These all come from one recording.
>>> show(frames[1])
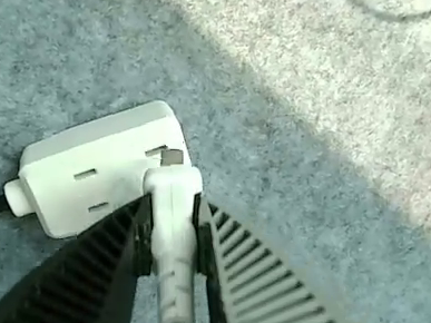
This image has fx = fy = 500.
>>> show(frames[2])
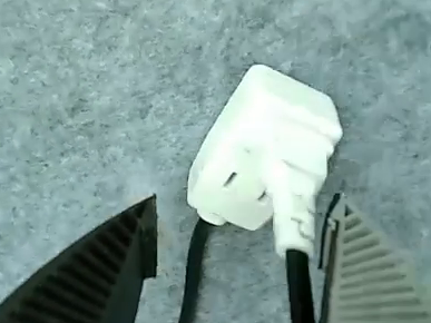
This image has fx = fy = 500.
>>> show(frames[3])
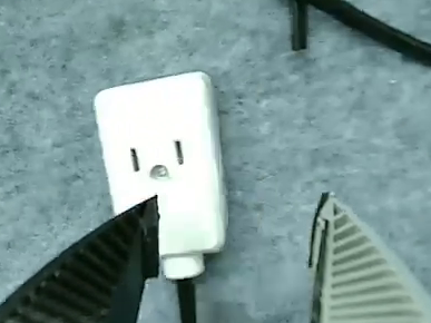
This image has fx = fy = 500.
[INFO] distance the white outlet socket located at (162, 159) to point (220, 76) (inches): 1.3
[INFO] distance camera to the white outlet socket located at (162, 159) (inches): 5.1
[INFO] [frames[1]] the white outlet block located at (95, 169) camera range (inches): 6.0
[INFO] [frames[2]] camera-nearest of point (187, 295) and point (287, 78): point (287, 78)
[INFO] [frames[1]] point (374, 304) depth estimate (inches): 9.5
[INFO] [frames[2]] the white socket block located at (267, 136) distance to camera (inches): 5.5
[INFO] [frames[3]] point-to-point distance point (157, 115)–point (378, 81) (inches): 2.5
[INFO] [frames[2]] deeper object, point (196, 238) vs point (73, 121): point (196, 238)
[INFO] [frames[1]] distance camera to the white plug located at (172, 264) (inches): 4.7
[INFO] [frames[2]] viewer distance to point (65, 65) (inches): 6.0
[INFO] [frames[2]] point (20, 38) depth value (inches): 5.8
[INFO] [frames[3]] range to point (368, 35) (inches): 5.5
